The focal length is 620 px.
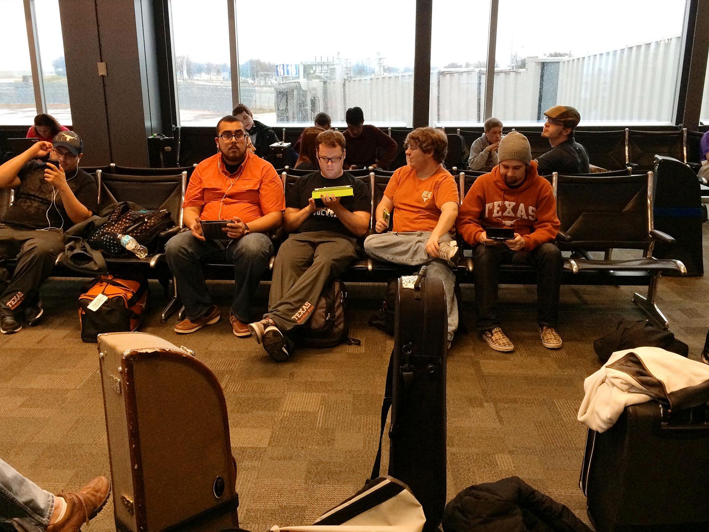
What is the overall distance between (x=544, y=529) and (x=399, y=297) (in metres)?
0.81

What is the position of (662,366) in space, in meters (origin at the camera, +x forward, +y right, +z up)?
(1.86, 0.91, -0.30)

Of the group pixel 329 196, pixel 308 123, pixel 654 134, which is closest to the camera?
pixel 329 196

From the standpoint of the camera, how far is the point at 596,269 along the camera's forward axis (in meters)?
3.57

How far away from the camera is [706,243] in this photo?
219 inches

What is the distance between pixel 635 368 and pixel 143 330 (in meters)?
2.79

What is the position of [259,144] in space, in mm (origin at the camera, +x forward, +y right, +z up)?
(6600, -1008, 1286)

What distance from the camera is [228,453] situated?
5.62 ft

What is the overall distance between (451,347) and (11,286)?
2.62 meters

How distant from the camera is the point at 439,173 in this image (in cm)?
368

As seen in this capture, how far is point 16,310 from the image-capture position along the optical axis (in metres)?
3.72

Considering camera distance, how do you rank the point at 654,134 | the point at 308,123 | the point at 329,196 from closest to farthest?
1. the point at 329,196
2. the point at 654,134
3. the point at 308,123

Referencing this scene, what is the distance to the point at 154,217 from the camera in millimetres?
3859

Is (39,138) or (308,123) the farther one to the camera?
(308,123)

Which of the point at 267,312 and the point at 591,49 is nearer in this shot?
the point at 267,312

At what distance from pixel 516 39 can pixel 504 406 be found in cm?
618

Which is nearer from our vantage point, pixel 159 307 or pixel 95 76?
pixel 159 307

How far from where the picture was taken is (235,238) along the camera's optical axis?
12.0 ft

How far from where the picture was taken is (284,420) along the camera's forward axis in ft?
8.78

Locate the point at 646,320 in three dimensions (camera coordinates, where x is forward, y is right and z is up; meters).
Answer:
(3.58, 1.66, -0.31)

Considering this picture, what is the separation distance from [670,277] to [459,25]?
4.36m

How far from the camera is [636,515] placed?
1.86 meters

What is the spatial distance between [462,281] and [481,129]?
4.35 m
